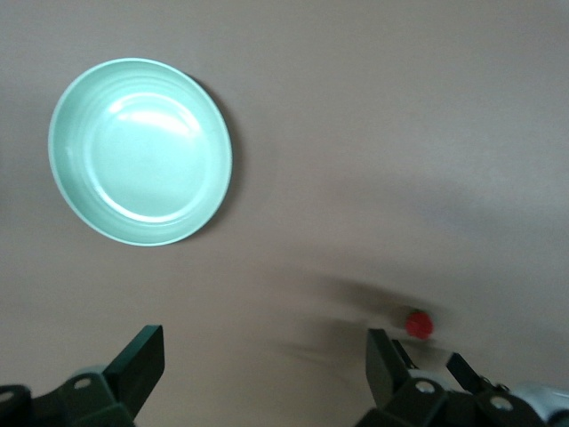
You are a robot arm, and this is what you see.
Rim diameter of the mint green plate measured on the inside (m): 0.191 m
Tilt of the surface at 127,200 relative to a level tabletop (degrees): 2°
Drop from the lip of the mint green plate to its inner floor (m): 0.019 m
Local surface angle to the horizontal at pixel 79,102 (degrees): 28°
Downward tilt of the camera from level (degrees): 78°
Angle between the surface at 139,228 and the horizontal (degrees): 27°
